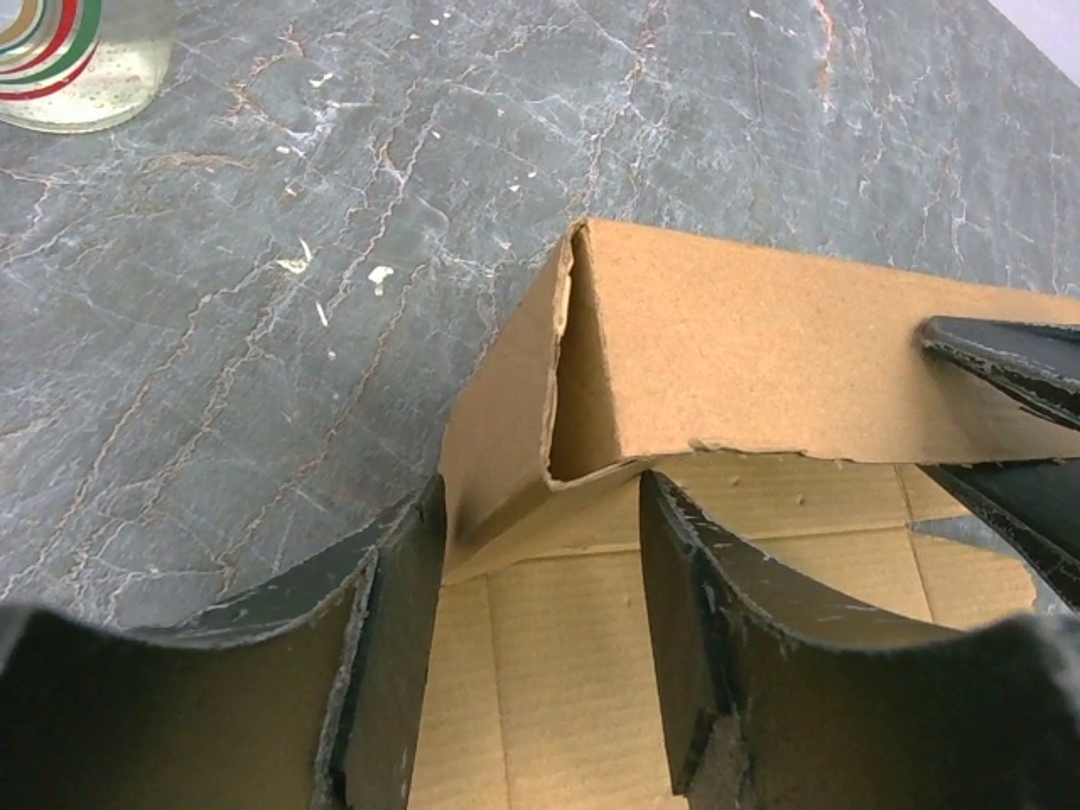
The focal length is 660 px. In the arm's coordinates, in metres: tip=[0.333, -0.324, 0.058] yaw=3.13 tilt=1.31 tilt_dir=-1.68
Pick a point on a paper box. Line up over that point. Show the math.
Paper box: at (763, 375)
Spot straight below the gripper: (540, 493)
Gap right in the picture ≈ 0.031 m
Gap up in the picture ≈ 0.014 m
Picture right, in the arm's axes = (cos(yaw), sin(yaw)) = (cos(3.13), sin(3.13)) = (-1.000, 0.012)
Picture up, in the arm's axes = (-sin(yaw), cos(yaw)) = (-0.012, -1.000)
Move = gap right * picture right + gap up * picture up = 0.031 * (-1.000, 0.012) + 0.014 * (-0.012, -1.000) = (-0.031, -0.014) m
Target = tip + move = (0.333, -0.324) + (-0.031, -0.014) = (0.302, -0.338) m
Length of the move = sqrt((-0.031)^2 + (-0.014)^2) = 0.034 m
Lined up before the move (within 0.02 m)? 0.034 >= 0.02, so no
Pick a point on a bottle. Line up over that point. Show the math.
Bottle: at (85, 63)
Spot straight below the gripper: (540, 493)
Gap right in the picture ≈ -0.115 m
Gap up in the picture ≈ 0.101 m
Picture right, in the arm's axes = (cos(yaw), sin(yaw)) = (cos(3.13), sin(3.13)) = (-1.000, 0.012)
Picture up, in the arm's axes = (-sin(yaw), cos(yaw)) = (-0.012, -1.000)
Move = gap right * picture right + gap up * picture up = -0.115 * (-1.000, 0.012) + 0.101 * (-0.012, -1.000) = (0.114, -0.102) m
Target = tip + move = (0.333, -0.324) + (0.114, -0.102) = (0.447, -0.426) m
Length of the move = sqrt(0.114^2 + (-0.102)^2) = 0.153 m
Lined up before the move (within 0.02 m)? 0.153 >= 0.02, so no
